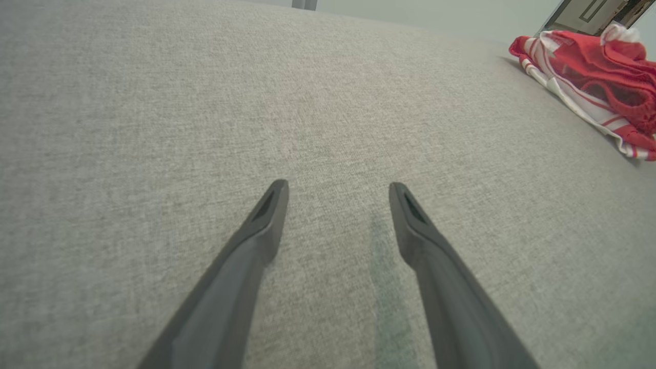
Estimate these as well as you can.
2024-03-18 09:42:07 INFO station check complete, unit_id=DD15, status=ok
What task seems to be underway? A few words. Possibly handling or folding cloth
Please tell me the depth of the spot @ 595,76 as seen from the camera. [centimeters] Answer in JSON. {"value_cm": 26.3}
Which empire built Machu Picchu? Machu Picchu was built by the Inca Empire.
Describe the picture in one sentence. Two dark gripper fingers reach over a plain grey fabric-like surface, with a folded red and white cloth at the upper right.
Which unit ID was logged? DD15
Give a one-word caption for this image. Gripper
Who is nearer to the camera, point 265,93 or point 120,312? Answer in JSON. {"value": "point 120,312"}
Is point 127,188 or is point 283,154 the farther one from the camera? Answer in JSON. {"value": "point 283,154"}
